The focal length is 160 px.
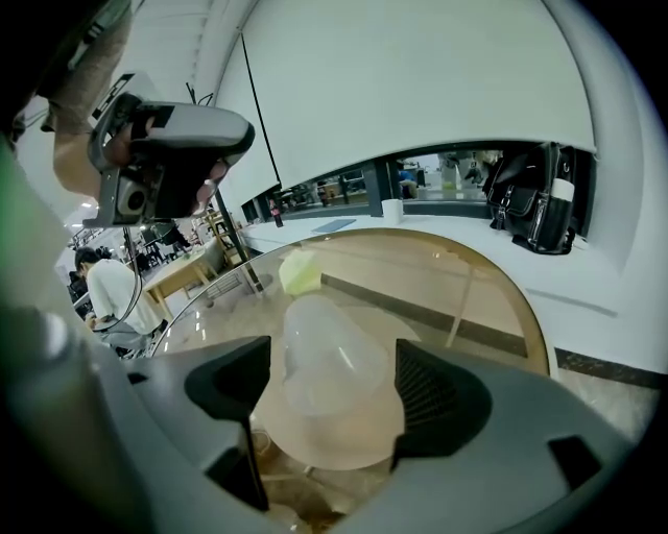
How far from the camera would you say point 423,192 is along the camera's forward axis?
2.733 ft

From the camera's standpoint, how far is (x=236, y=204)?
2.471 meters

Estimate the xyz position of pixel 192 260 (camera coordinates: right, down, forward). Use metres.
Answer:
(-0.860, -0.033, 0.790)

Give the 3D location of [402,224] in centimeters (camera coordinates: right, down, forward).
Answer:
(28.8, -16.7, 60.4)

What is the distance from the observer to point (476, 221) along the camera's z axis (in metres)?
0.462

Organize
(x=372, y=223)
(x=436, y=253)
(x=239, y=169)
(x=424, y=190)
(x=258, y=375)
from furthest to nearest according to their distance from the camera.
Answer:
(x=239, y=169), (x=424, y=190), (x=372, y=223), (x=436, y=253), (x=258, y=375)

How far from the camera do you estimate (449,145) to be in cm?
46.0

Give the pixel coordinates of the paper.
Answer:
(301, 272)

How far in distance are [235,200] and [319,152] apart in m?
2.390

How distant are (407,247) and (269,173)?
1395 millimetres

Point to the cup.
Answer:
(329,360)

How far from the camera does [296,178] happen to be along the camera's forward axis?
3.346 ft

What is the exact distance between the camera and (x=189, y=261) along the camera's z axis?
0.806m

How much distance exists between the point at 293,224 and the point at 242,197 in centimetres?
146.7

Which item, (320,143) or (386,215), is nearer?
(386,215)

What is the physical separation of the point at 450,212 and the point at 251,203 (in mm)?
2816

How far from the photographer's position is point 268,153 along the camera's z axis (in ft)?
3.641

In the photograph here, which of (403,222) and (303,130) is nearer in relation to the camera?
(403,222)

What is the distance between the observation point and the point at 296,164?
3.107 ft
